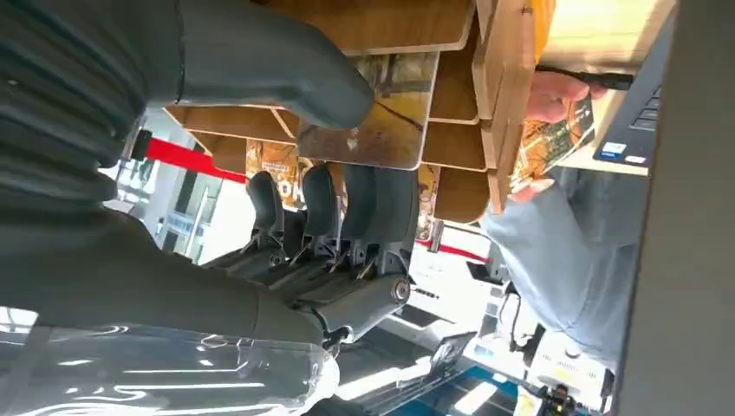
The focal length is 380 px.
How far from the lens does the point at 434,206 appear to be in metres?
0.20

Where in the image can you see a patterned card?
(381, 108)

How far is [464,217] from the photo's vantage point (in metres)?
0.19
